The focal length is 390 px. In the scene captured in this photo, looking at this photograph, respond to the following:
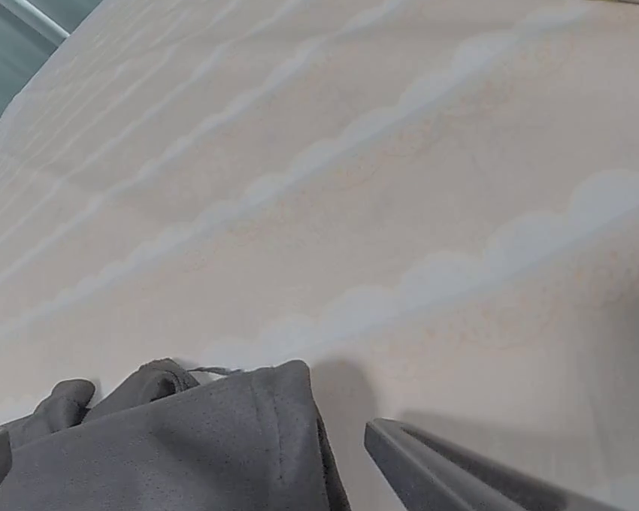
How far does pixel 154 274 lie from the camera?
19.6 cm

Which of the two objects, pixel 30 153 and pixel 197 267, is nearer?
pixel 197 267

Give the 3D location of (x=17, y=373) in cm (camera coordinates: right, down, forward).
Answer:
(-21.3, 9.3, 22.1)

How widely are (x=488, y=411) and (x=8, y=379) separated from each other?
0.30m

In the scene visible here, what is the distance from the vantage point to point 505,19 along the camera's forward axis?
155 millimetres

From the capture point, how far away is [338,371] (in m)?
0.13

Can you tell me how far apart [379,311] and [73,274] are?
0.22 m

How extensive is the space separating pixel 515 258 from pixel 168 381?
12.6 cm

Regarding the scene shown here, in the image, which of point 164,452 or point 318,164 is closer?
point 164,452

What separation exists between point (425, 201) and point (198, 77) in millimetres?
215

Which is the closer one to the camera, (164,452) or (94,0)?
(164,452)

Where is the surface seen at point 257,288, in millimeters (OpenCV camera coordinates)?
(-25, 14, 161)

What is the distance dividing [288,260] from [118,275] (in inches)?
4.67

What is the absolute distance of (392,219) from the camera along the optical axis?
0.15m

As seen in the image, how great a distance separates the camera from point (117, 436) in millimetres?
116

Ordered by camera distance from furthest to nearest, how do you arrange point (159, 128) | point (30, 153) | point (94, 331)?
point (30, 153), point (159, 128), point (94, 331)

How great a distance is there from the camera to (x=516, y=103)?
0.14m

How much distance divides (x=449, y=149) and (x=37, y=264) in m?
0.32

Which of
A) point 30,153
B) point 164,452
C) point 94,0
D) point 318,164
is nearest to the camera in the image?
point 164,452

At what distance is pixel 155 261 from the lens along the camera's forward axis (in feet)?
0.66

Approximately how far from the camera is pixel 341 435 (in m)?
0.12

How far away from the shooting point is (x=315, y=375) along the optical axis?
0.437 feet

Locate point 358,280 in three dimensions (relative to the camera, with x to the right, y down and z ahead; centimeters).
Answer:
(1.4, 0.9, 14.2)
